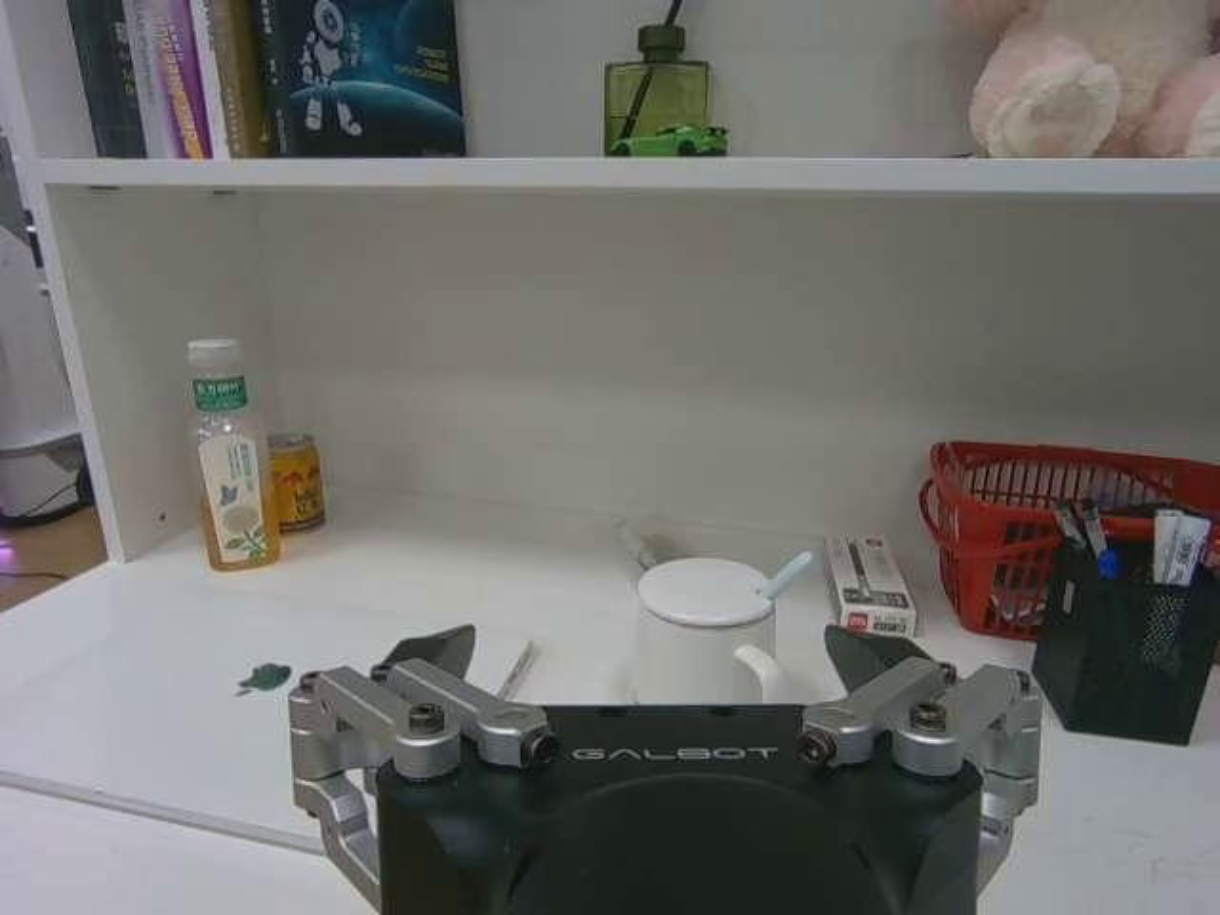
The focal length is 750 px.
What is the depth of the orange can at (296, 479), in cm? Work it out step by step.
Real size ≈ 9.5 cm
Endpoints: (292, 435), (302, 530)
Size in the image = √((302 - 292)² + (530 - 435)²) = 96 px
Depth = focal length · real size / size in the image = 750 · 9.5 / 96 = 74.2 cm
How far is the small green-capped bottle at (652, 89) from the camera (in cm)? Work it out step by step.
Real size ≈ 9.0 cm
Endpoints: (605, 89), (710, 89)
Size in the image = 710 - 605 = 105 px
Depth = focal length · real size / size in the image = 750 · 9.0 / 105 = 64.3 cm
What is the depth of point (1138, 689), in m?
0.460
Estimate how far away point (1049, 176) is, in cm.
41.8
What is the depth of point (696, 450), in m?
0.762
